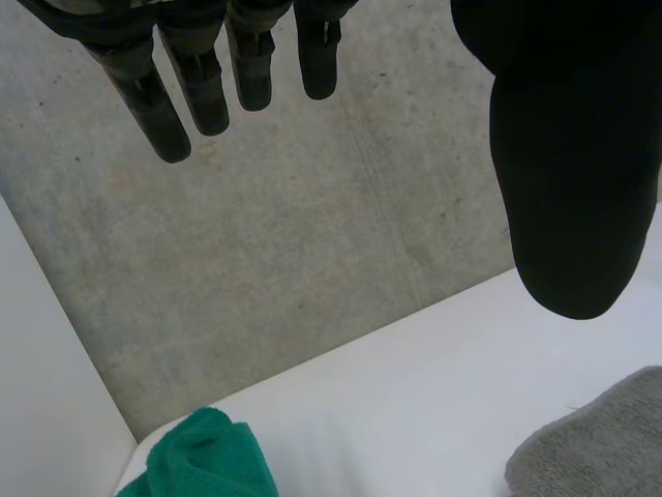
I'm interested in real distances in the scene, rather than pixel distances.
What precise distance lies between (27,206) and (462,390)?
0.700m

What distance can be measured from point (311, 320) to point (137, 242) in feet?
1.077

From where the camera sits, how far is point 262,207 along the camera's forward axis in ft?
2.298

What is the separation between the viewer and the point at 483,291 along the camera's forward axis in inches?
29.18

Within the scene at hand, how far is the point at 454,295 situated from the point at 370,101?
0.391 metres

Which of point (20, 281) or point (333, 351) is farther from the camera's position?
point (333, 351)

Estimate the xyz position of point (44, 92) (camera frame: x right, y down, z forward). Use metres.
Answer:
(-0.442, -0.245, 0.620)

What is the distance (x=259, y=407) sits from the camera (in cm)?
64.8

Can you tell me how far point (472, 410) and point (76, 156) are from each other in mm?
678

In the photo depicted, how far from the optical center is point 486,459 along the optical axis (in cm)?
37.8

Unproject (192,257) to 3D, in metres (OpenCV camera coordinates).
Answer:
(-0.237, 0.009, 0.693)

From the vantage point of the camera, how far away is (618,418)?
308mm

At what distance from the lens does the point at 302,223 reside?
717mm

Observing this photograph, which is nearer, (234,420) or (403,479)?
(403,479)

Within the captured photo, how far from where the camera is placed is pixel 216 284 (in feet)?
2.317

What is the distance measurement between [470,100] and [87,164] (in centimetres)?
66.4

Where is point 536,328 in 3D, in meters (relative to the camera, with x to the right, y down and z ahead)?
(0.281, 0.106, 0.556)

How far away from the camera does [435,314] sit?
28.54 inches

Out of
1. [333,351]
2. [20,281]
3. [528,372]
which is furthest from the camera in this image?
[333,351]

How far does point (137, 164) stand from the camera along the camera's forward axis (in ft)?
2.153

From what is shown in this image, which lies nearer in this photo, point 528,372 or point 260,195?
point 528,372

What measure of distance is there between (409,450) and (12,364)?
0.495 metres

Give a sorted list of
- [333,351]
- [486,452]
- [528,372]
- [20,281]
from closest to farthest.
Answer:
[486,452] < [528,372] < [20,281] < [333,351]
